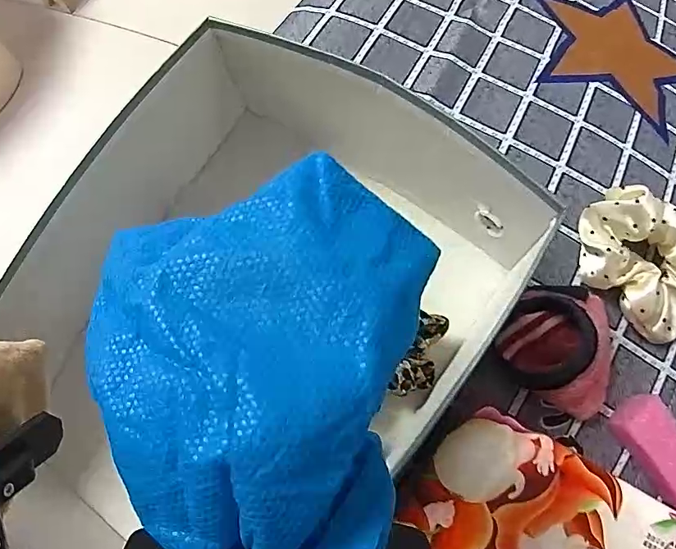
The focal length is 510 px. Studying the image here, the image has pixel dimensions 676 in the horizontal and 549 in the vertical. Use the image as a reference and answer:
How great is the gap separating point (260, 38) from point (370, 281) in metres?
0.202

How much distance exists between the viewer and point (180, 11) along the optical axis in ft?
3.643

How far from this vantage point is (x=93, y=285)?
282 millimetres

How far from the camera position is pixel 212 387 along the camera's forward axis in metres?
0.067

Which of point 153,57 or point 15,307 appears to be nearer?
point 15,307

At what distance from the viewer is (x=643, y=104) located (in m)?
0.310

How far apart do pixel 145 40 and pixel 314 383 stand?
1.278 metres

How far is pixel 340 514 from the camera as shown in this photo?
79mm

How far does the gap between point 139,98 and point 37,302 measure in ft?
0.397

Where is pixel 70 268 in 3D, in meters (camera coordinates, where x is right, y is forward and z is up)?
(-0.147, 0.253, 0.007)

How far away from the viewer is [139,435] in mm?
67

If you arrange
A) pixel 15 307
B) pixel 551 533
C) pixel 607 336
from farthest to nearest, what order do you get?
1. pixel 607 336
2. pixel 15 307
3. pixel 551 533

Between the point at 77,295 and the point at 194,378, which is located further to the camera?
the point at 77,295

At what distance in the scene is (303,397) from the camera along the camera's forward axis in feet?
0.219

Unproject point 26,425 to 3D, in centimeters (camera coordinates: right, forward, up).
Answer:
(-11.0, 14.9, -5.1)

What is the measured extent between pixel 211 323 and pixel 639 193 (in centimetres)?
26.0

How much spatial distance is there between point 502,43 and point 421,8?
65 millimetres

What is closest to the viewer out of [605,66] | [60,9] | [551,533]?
[551,533]

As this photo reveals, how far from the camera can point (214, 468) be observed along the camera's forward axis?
0.064m

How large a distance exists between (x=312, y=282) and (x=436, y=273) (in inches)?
8.75

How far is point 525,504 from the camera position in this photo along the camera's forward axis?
19.3cm

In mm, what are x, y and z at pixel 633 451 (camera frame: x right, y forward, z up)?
(161, 225, -86)

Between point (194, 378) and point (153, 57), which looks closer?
point (194, 378)
